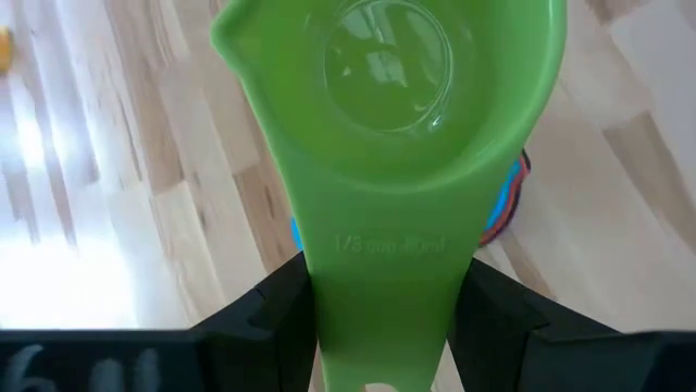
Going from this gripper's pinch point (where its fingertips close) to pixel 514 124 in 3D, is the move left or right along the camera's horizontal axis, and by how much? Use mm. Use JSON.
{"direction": "right", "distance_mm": 23}

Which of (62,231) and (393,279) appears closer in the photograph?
(393,279)

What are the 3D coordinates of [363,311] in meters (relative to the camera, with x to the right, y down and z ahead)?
(0.003, 0.029, 0.089)

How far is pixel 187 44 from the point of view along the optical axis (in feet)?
1.132

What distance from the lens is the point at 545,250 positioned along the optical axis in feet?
0.795

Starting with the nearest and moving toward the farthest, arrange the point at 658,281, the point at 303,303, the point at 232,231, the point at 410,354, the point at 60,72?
the point at 303,303 < the point at 410,354 < the point at 658,281 < the point at 232,231 < the point at 60,72

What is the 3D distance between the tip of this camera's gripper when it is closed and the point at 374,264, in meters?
0.029

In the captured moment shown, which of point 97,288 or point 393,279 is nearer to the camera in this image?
point 393,279

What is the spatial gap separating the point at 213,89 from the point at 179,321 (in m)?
0.212

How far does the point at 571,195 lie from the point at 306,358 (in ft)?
0.771

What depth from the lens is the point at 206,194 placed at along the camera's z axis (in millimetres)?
316

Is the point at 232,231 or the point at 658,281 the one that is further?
the point at 232,231

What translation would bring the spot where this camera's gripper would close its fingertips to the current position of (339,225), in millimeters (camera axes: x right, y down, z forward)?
(-12, -13, -33)

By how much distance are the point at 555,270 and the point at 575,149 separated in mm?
86

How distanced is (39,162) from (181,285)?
0.224 meters

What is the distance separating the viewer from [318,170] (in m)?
0.071

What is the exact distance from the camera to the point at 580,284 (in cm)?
23.4

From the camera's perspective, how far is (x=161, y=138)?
0.337 metres

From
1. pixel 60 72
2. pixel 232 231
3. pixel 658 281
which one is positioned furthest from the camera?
pixel 60 72

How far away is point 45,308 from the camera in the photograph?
34.2cm

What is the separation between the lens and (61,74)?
1.254ft

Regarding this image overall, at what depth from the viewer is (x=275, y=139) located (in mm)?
72

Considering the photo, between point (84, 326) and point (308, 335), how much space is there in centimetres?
35.7

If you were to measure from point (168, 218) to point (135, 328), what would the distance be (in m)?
0.109

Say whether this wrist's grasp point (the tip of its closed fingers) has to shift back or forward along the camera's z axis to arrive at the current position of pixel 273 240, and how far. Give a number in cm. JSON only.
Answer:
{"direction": "forward", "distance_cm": 18.4}

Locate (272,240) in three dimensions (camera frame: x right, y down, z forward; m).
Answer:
(-0.065, 0.034, 0.294)

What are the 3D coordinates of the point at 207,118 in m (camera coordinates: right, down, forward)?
(-0.133, -0.076, 0.327)
